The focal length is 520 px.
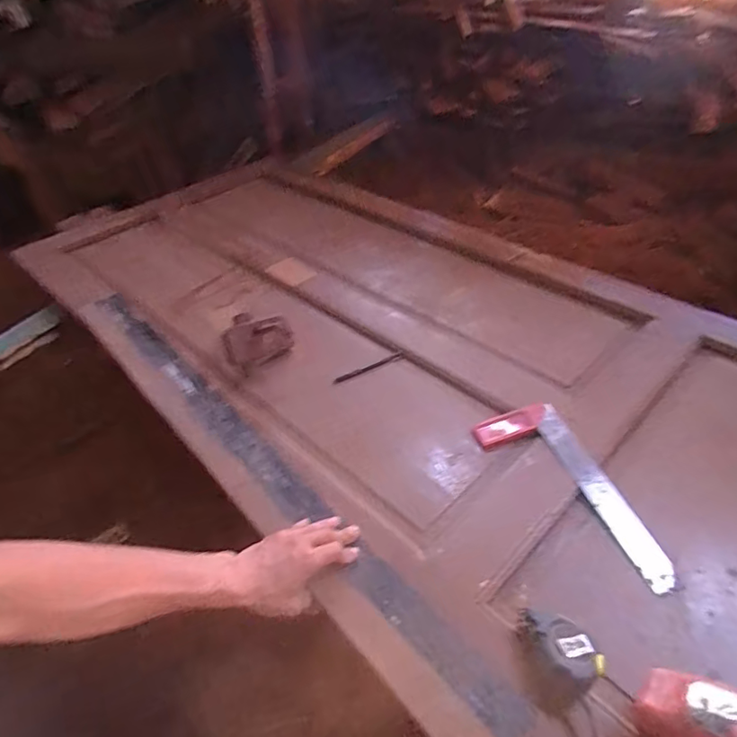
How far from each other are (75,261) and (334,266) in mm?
614

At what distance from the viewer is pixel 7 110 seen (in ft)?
6.644

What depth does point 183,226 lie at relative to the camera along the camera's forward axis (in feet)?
4.264

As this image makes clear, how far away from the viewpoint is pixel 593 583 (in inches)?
24.21

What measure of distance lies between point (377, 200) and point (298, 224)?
22.9 centimetres

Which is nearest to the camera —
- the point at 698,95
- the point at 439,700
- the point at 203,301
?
the point at 439,700

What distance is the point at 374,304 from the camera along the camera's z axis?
1.049 metres

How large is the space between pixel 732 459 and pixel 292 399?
660mm

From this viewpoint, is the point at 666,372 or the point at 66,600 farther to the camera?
the point at 666,372

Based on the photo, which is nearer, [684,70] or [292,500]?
[292,500]

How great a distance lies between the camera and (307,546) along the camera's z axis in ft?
1.887

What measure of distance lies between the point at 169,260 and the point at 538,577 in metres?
1.029

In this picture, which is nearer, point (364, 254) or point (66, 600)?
point (66, 600)

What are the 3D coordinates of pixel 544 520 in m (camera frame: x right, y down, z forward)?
(0.227, 0.197, 0.673)

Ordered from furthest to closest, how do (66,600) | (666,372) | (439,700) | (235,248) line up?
(235,248), (666,372), (439,700), (66,600)

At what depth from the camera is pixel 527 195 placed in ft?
5.711

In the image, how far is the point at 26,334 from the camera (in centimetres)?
107.8

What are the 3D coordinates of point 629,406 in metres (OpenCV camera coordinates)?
(0.405, 0.059, 0.809)

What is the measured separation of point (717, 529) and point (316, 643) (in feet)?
3.261

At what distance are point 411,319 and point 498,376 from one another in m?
0.218

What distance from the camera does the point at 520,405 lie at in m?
0.819

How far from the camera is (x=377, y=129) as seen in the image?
6.620ft

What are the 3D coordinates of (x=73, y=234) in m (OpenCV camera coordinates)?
(-0.737, -0.335, 1.301)
